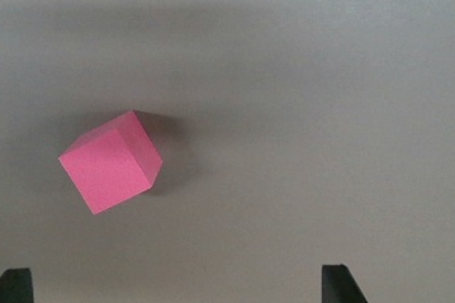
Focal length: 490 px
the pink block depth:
41.6 cm
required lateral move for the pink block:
Left
